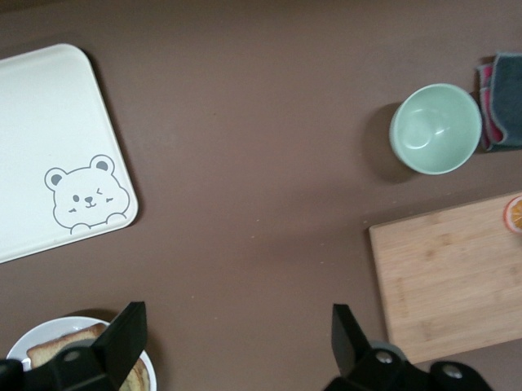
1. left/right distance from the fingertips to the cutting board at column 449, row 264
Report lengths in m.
Should be 0.304m right.
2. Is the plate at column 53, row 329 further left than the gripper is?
yep
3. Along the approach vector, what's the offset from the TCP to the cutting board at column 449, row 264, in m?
0.315m.
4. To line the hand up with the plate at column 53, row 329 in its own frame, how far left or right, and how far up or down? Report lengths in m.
Move 0.296m left and 0.170m down.
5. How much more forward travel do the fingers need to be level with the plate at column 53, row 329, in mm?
282mm from the fingertips.
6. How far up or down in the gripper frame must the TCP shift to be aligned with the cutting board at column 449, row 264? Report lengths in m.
You'd move 0.083m down.
